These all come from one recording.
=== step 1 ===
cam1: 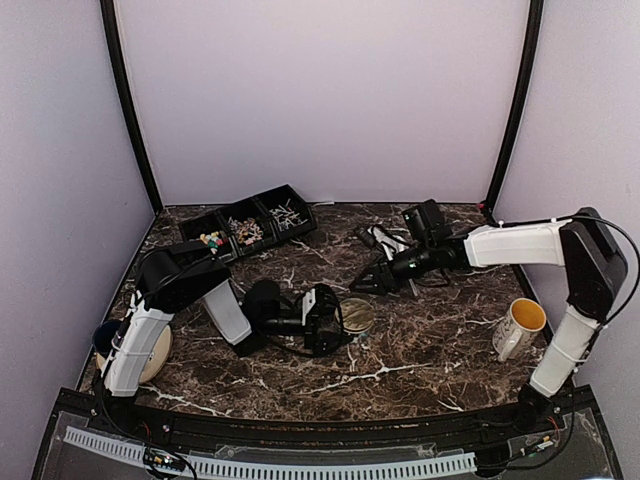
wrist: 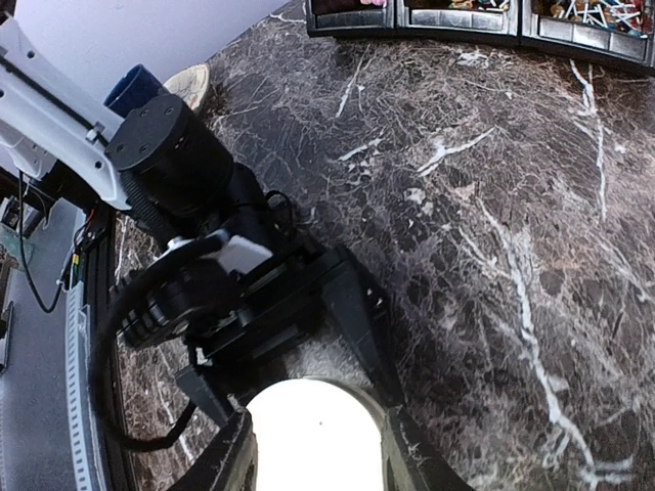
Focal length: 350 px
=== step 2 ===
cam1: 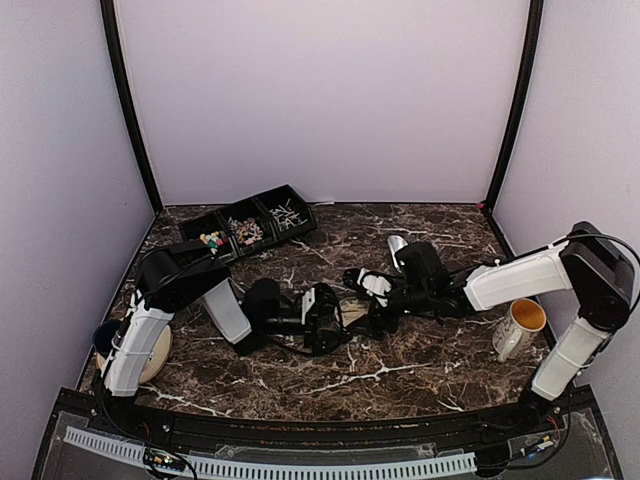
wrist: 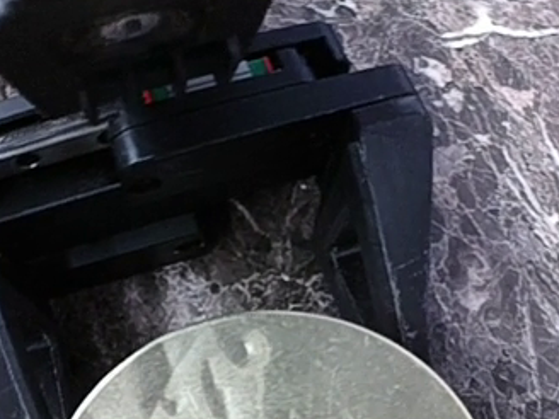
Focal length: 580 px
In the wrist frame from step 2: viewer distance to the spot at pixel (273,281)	18 cm
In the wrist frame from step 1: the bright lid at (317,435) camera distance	14 cm
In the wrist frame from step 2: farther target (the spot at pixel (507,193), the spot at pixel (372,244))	The spot at pixel (507,193)
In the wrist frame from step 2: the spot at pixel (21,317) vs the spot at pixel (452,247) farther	The spot at pixel (452,247)
